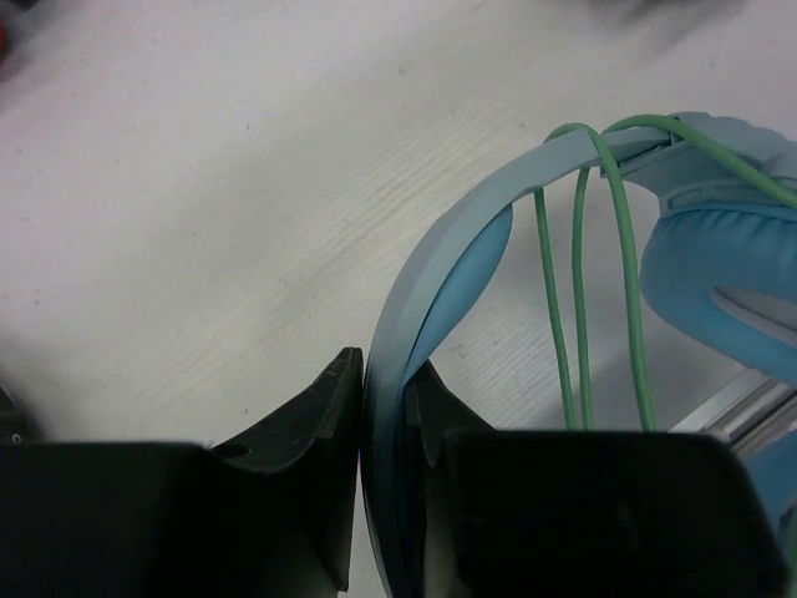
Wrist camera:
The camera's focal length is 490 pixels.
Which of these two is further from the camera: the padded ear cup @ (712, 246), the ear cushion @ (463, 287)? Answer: padded ear cup
